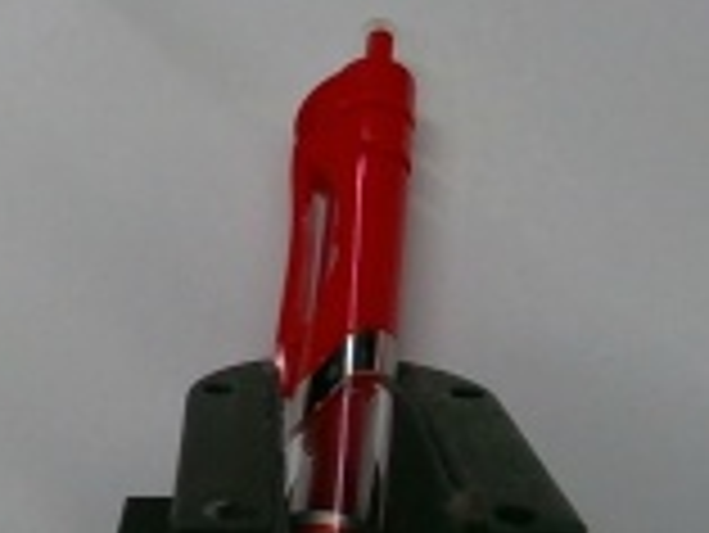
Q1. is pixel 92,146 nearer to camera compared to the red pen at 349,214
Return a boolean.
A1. False

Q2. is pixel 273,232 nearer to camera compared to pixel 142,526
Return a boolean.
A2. False

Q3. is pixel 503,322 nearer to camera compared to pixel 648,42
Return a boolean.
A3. True

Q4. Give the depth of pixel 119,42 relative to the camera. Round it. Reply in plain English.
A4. 15 cm, roughly.

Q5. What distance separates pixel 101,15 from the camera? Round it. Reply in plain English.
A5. Close to 16 cm.

